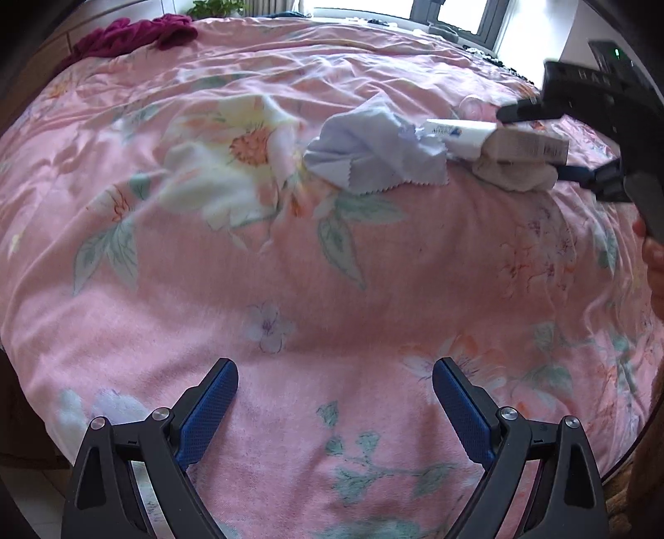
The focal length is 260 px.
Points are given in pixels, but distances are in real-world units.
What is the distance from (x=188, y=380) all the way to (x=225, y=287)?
55mm

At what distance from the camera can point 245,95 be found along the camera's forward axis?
15.5 cm

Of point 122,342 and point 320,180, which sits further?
point 320,180

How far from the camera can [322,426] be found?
10.5 centimetres

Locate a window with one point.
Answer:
[456, 16]

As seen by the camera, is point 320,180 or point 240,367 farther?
point 320,180

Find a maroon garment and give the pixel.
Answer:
(137, 35)

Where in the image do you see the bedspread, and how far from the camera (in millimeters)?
[290,290], 136 millimeters

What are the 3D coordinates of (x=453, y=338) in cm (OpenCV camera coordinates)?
(7.6, 3.2, 14.8)

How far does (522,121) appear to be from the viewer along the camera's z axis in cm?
10.7

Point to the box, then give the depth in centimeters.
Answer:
[527, 143], 10.9 centimeters

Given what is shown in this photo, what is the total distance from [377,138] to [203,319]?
0.452 ft

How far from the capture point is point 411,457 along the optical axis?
0.097m

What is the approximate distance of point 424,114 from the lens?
0.677 feet

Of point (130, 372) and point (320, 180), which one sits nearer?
point (130, 372)

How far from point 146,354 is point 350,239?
12.9cm

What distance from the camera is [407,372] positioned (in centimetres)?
13.3

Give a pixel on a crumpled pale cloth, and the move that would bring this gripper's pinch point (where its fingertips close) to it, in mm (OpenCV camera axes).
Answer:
(373, 153), offset (23, -112, 0)

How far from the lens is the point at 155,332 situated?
113 millimetres

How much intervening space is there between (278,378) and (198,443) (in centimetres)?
5.7

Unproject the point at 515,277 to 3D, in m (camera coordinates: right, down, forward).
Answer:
(0.132, -0.007, 0.151)

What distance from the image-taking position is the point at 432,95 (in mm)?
216
